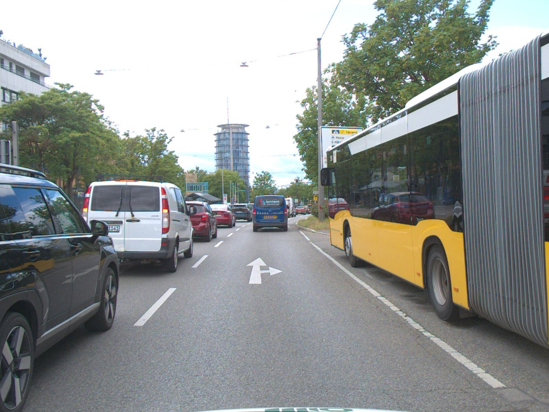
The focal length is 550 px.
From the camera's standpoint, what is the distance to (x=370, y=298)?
892 cm

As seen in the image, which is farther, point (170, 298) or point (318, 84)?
point (318, 84)

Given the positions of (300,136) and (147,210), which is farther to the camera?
(300,136)

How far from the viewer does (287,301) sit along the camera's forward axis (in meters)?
8.72

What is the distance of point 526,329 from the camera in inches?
206

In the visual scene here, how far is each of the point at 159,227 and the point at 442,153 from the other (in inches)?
233

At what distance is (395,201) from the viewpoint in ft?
30.9

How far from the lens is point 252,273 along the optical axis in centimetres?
1208

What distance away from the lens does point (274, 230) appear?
2958 cm

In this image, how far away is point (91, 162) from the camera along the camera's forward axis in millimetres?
54162

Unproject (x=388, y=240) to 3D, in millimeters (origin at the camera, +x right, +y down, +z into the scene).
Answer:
(1993, 572, 9695)

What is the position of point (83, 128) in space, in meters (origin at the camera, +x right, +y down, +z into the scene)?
(-17.48, -6.77, 50.85)

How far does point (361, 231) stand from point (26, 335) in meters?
8.49

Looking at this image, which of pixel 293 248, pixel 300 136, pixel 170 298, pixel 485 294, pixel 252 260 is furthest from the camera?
pixel 300 136

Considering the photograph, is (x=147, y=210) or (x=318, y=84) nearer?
(x=147, y=210)

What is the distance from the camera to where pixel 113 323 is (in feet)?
21.7

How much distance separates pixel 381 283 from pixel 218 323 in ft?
13.8

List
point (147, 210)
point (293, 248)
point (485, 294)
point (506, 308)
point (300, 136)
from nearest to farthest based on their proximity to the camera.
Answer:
point (506, 308)
point (485, 294)
point (147, 210)
point (293, 248)
point (300, 136)

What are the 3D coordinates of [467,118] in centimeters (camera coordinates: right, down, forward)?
(212, -91, 606)

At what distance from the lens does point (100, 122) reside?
58.0m

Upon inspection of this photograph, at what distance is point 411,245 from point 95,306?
4.73 meters

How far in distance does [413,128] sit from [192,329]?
411 cm

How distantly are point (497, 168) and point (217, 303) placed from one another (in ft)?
15.3
